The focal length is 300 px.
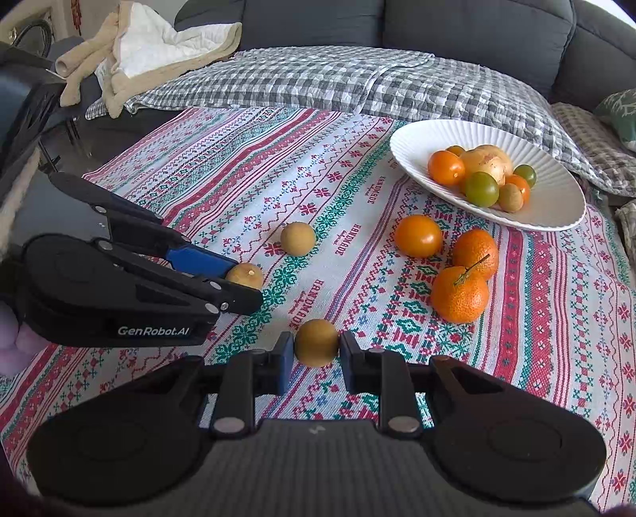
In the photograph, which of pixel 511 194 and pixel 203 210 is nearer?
pixel 511 194

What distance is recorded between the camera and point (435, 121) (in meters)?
0.307

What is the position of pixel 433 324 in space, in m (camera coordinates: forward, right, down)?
(0.175, 0.074, 0.035)

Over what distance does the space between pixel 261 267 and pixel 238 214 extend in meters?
0.064

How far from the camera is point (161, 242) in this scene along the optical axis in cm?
16.1

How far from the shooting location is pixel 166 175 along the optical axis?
341mm

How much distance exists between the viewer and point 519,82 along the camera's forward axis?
515mm

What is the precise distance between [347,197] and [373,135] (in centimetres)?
14.7

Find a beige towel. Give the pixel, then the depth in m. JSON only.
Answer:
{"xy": [139, 52], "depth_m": 0.778}

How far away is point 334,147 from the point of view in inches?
13.18

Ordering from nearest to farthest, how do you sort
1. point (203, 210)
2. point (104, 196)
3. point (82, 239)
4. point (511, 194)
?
point (82, 239) < point (104, 196) < point (511, 194) < point (203, 210)

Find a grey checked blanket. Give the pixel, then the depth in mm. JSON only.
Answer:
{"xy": [338, 80], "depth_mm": 405}

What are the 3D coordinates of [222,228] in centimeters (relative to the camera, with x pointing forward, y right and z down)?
(24.2, -8.0, -3.5)

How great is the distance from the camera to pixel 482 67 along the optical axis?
557 millimetres

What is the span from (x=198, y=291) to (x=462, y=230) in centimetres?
20.9

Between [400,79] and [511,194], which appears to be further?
[400,79]

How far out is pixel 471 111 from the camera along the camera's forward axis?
0.330 metres

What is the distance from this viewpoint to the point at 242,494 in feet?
0.123

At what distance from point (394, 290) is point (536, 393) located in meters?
0.121
